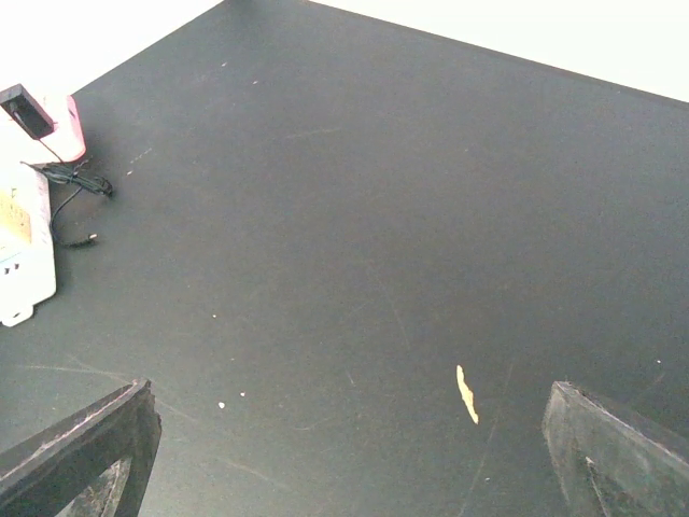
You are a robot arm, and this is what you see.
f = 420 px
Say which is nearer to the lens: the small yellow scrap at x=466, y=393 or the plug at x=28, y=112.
small yellow scrap
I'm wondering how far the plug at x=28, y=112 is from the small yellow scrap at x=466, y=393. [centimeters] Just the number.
50
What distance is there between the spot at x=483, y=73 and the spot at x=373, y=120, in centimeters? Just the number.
14
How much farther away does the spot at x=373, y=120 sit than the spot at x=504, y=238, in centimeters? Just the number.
12
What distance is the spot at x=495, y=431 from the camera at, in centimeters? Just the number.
27
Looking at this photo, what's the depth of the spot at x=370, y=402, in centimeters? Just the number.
30
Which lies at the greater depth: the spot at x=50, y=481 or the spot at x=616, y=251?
spot at x=616, y=251
